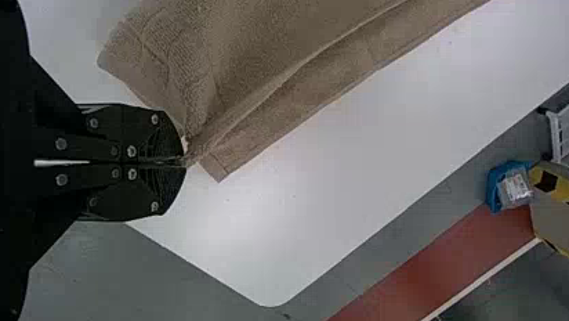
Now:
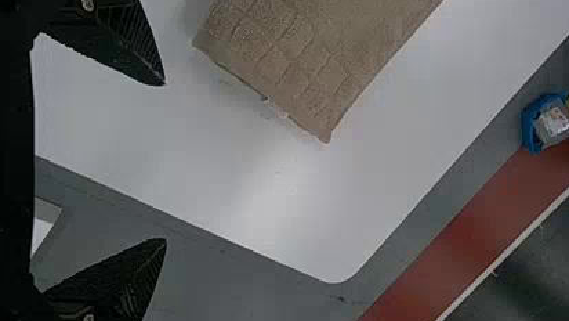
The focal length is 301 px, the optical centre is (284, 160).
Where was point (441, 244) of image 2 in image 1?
[393, 281]
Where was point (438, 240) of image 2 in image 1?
[391, 276]
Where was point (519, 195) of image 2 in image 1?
[474, 249]
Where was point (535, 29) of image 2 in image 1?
[480, 118]
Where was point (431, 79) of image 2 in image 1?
[383, 143]
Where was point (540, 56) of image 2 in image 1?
[483, 141]
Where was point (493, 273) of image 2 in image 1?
[438, 317]
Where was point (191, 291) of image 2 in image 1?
[139, 282]
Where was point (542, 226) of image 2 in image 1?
[489, 281]
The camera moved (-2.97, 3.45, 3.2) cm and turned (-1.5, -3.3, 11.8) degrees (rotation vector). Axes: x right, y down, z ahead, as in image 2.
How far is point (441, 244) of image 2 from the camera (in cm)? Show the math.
Same point in image 1: (393, 281)
Lens distortion: small
Without the rotation = (393, 281) rotated by (1.5, 3.3, -11.8) degrees = (434, 248)
Parallax in x = 434 - 441 = -7 px, too small to triangulate
Depth by eye ≈ 197.3 cm
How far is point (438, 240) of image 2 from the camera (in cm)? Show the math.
Same point in image 1: (391, 276)
Lens distortion: small
Without the rotation = (391, 276) rotated by (1.5, 3.3, -11.8) degrees = (431, 243)
Parallax in x = 431 - 438 = -7 px, too small to triangulate
Depth by eye ≈ 193.9 cm
